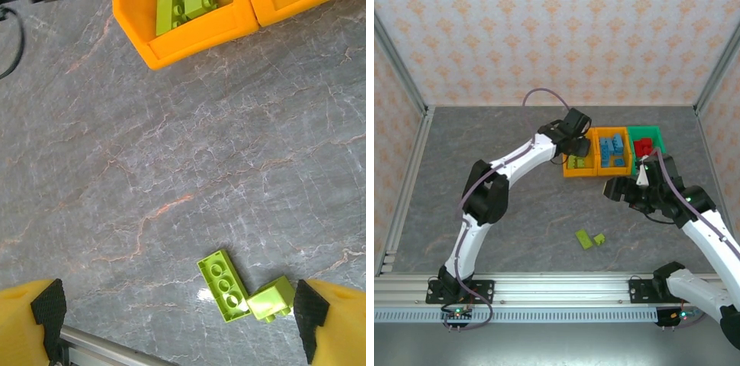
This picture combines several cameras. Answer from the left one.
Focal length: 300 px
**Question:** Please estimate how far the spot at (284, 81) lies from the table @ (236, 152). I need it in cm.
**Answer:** 7.9

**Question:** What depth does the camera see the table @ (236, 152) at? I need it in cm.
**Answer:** 29.6

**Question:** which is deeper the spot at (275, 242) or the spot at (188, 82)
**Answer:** spot at (188, 82)

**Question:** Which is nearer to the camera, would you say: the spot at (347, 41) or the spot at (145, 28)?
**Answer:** spot at (347, 41)

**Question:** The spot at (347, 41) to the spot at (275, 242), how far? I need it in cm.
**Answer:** 17.9

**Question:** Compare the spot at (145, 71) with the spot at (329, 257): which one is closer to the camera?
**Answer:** spot at (329, 257)

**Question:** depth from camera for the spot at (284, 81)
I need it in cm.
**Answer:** 26.9

